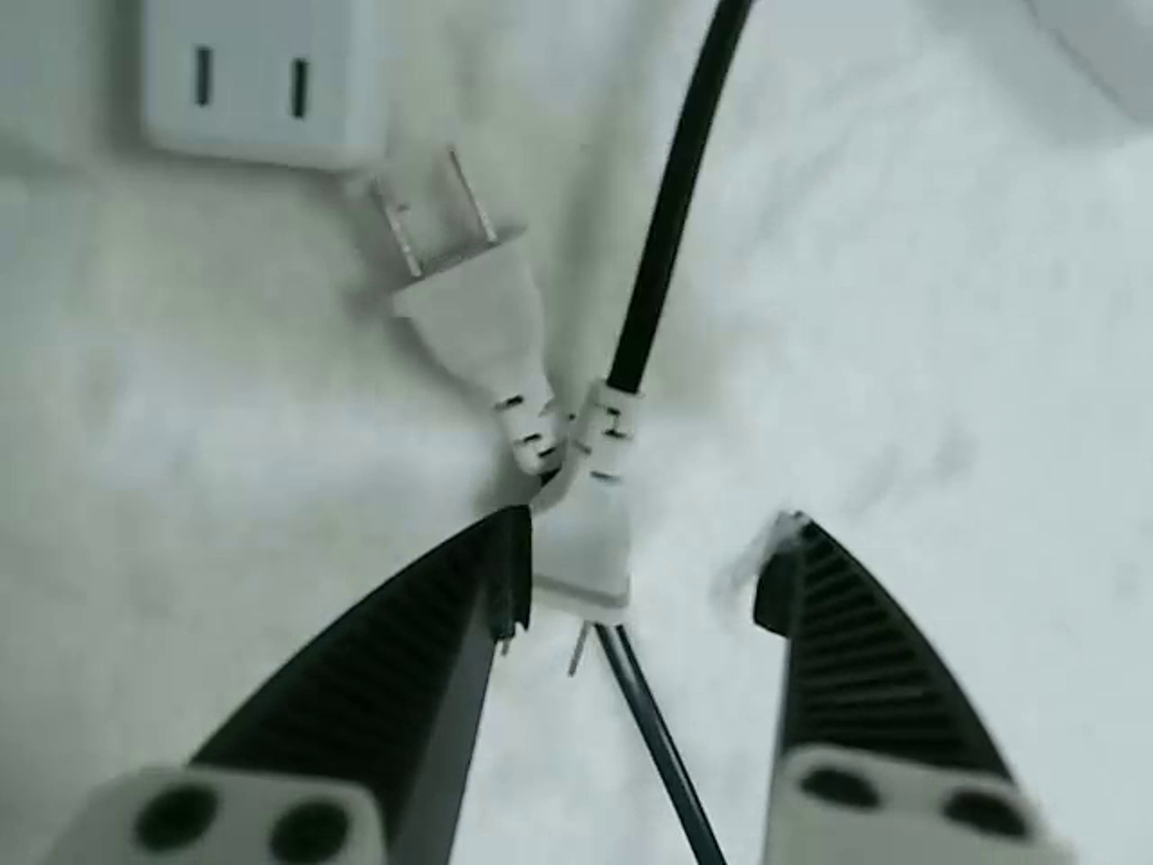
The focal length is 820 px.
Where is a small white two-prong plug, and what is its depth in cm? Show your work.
Pixel: (471, 301)
Edge pixels: (416, 330), (539, 301)
Apparent size = sqrt((539 - 416)**2 + (330 - 301)**2) = 126 px
True size ~ 2.1 cm
Distance = focal length * true size / apparent size = 820 * 2.1 / 126 = 13.7 cm
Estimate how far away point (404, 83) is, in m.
0.126
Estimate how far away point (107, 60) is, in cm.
12.2
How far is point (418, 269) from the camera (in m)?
0.134
